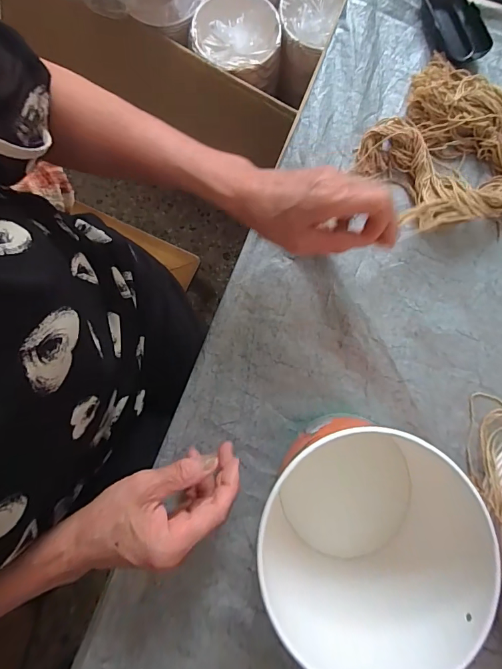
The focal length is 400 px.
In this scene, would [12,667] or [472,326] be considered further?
[12,667]

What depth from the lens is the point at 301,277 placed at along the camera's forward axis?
1.435 feet

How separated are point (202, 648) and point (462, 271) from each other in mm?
458

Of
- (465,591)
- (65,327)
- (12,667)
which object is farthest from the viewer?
(12,667)

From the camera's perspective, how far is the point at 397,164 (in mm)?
418

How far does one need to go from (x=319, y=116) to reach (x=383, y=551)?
1.500 ft

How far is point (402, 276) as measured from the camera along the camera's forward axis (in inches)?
17.06

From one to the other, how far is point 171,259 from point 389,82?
403 millimetres

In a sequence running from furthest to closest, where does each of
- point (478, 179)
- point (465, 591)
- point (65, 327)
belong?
point (478, 179), point (465, 591), point (65, 327)

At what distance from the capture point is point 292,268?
43.8cm

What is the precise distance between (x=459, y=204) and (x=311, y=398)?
0.849 ft

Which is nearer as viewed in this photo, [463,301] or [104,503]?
[104,503]

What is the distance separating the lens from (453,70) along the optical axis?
1.326ft

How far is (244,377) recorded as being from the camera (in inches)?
17.50

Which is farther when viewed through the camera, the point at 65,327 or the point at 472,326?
the point at 472,326

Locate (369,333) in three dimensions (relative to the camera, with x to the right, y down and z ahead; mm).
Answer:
(130, -10, 429)

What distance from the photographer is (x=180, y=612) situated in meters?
0.46

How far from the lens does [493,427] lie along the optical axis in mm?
429

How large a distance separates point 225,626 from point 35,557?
19.9 cm

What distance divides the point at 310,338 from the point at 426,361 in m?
0.13

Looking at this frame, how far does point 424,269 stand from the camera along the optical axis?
43.3 centimetres

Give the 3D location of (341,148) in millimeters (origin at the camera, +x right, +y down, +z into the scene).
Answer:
(109, -224, 422)

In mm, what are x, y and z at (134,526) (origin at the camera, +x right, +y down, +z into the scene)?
(-88, 137, 354)
